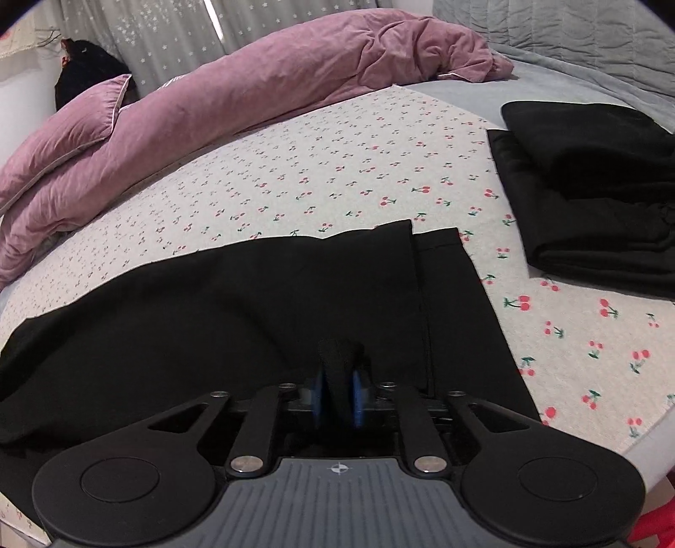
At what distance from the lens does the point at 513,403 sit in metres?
0.122

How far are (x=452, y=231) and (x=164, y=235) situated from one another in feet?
1.129

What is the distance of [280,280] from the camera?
207 millimetres

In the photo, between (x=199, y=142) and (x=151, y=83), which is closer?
(x=199, y=142)

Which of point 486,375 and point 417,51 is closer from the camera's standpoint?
point 486,375

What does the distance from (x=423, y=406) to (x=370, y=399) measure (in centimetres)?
2.0

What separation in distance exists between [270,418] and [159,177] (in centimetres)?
73.4

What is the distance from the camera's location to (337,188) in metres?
0.311

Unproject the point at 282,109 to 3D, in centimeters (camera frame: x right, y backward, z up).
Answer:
(-13.0, -60.0, 41.8)

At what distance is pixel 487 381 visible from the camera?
129 millimetres

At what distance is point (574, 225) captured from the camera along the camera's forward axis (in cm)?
16.6

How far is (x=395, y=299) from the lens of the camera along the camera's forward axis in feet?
0.586

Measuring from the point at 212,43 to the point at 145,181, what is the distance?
6.039ft

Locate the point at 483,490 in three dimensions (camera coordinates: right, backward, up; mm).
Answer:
(26, -46, -36)

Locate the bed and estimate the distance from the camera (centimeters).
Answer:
[320,169], 35.9 centimeters

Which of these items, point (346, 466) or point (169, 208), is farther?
point (169, 208)

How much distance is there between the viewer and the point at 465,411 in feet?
0.248

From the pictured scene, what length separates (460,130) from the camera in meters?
0.358
